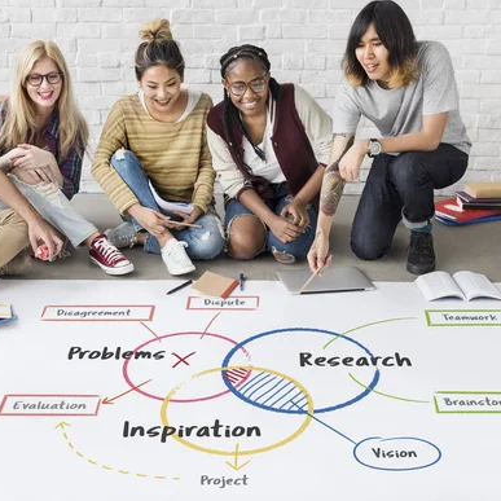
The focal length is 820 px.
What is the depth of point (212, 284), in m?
2.768
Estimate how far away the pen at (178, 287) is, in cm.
281.1
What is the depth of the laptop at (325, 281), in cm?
278.9
